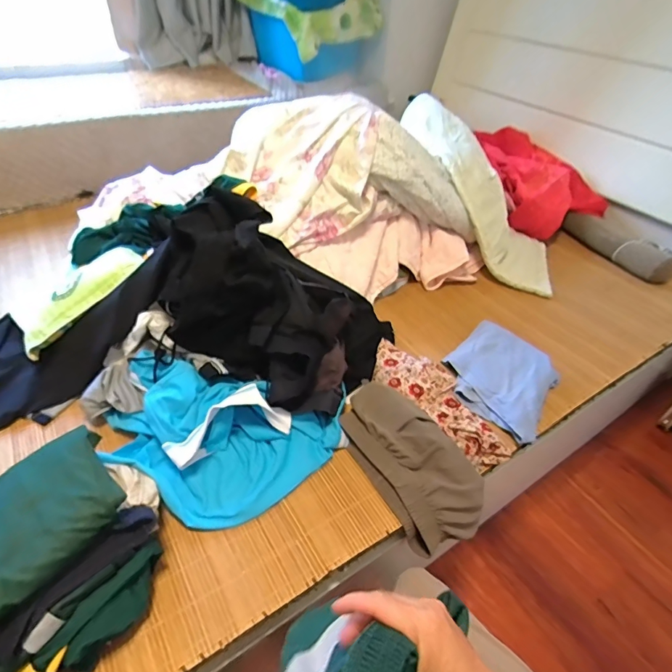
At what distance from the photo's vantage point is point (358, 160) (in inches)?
38.90

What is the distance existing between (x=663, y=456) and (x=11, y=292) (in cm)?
197.2

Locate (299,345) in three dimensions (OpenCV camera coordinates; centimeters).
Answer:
(-6.8, 1.8, 77.6)

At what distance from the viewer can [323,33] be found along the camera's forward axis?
5.259 feet

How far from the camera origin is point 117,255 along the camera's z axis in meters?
0.86

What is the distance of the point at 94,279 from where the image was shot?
809 millimetres

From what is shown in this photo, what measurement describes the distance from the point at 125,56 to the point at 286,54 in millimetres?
661

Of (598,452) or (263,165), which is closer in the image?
(263,165)

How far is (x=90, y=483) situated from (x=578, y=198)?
5.236ft

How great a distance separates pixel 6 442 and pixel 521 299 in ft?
4.13

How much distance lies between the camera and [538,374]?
37.26 inches

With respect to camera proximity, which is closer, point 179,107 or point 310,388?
point 310,388

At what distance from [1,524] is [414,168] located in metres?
1.02

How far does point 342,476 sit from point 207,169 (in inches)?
30.69

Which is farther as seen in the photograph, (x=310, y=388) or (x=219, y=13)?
(x=219, y=13)

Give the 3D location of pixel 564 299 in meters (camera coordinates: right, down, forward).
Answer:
(0.677, -0.108, 1.241)

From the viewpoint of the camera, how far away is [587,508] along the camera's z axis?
3.939ft

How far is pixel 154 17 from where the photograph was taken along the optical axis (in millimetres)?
1676

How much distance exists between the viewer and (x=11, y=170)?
127.3cm

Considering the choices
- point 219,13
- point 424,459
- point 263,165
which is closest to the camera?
point 424,459

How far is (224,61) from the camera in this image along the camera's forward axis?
73.65 inches

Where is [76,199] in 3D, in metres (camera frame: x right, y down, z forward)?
(-0.865, -0.456, 1.399)

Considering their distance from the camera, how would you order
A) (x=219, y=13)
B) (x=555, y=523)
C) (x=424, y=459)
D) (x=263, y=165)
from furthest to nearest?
(x=219, y=13), (x=555, y=523), (x=263, y=165), (x=424, y=459)
